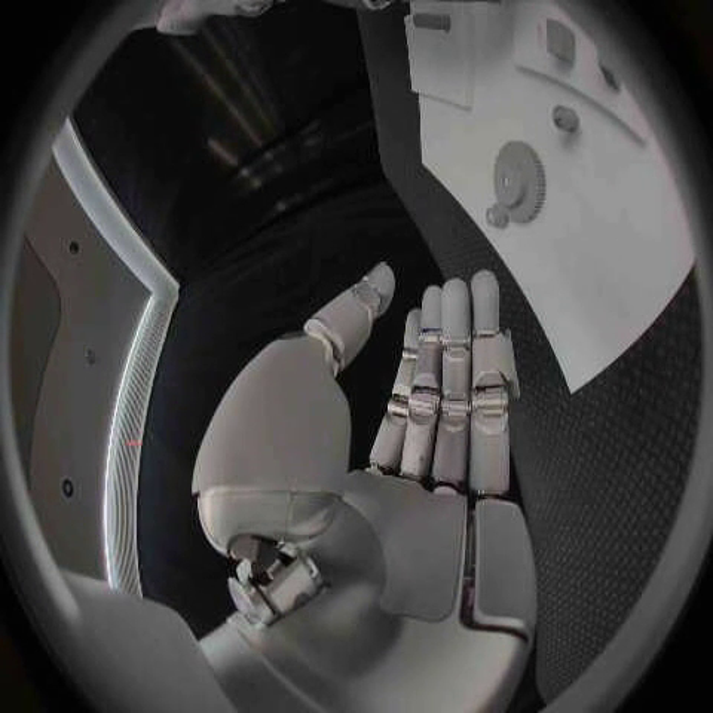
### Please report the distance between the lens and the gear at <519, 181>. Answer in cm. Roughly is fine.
11 cm, roughly.

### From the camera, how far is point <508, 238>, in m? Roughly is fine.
Looks like 0.17 m.

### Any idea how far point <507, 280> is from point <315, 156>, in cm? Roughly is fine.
The distance is about 146 cm.

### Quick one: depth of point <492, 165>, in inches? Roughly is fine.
6 in or so.

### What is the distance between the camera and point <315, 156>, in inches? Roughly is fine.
Somewhere near 44 in.

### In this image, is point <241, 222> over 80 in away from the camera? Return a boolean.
false

